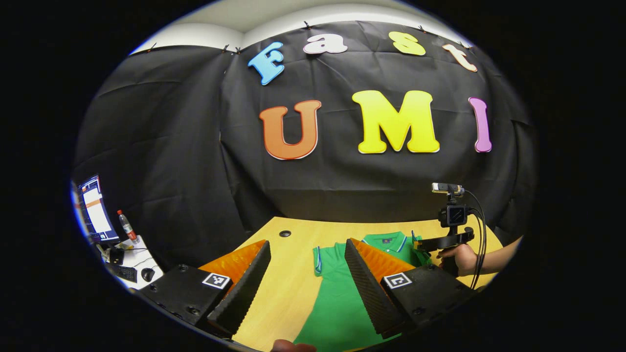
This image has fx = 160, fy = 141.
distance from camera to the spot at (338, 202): 0.656 metres
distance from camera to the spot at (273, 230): 0.643 metres
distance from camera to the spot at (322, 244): 0.522 metres
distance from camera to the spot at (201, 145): 0.602 metres
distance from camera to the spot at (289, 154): 0.674 metres
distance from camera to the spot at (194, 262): 0.526 metres
